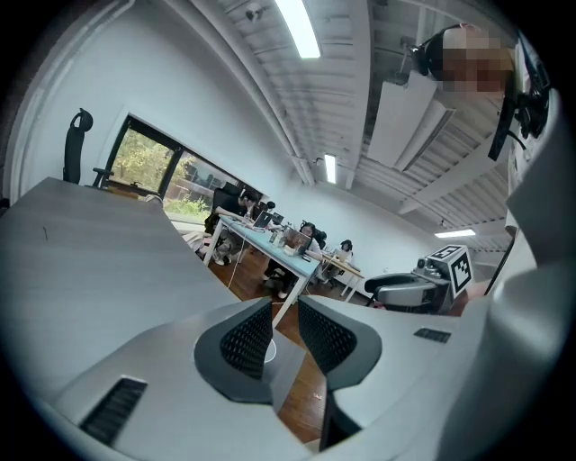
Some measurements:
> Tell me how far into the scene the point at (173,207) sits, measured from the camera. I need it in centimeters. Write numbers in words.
one hundred ninety-four centimetres
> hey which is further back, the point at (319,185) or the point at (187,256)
the point at (319,185)
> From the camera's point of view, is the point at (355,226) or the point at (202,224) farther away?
the point at (355,226)
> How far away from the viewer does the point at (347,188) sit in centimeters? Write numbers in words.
three hundred eighty-two centimetres
